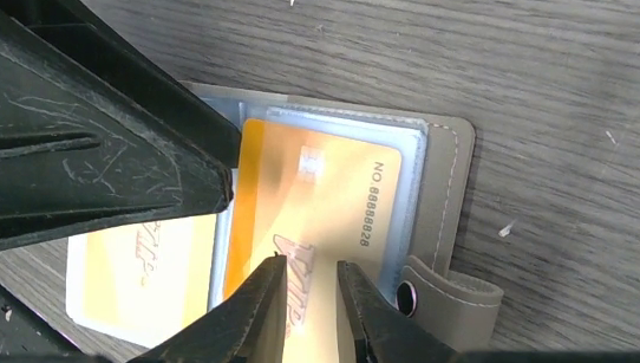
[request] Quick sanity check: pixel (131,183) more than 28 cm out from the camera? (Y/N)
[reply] N
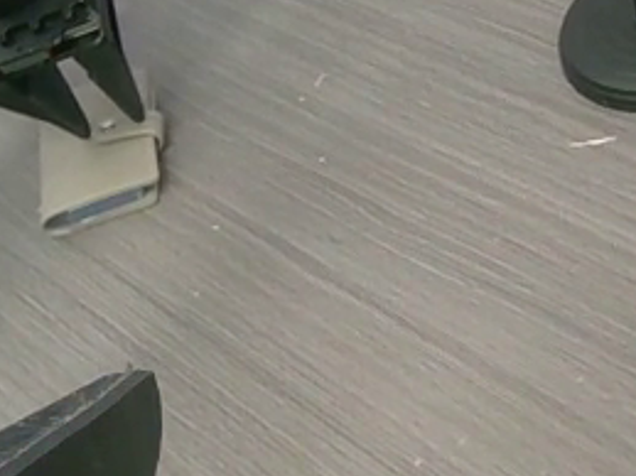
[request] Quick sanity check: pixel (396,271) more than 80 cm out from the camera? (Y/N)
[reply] N
